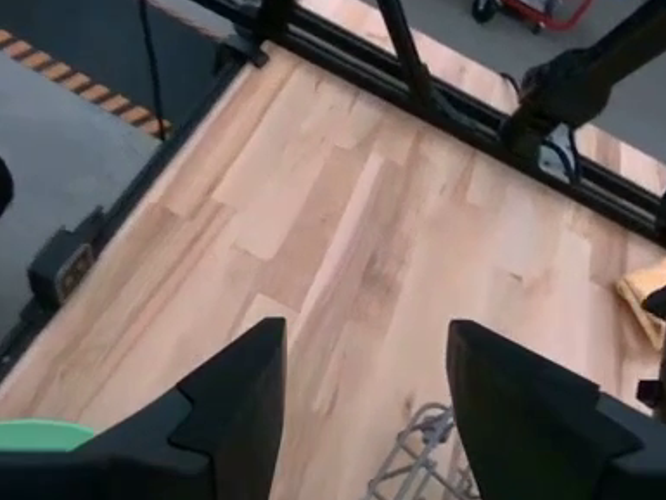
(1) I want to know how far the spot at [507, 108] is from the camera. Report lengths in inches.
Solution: Approximately 32.4 in.
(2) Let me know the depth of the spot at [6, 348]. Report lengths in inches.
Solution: Approximately 17.0 in.
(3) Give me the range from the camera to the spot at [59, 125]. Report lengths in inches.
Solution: Approximately 58.6 in.
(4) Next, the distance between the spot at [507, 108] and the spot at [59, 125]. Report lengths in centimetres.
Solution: Approximately 121.1 cm.
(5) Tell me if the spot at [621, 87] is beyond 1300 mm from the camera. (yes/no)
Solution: Yes.
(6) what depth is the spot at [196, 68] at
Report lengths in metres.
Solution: Approximately 1.756 m.
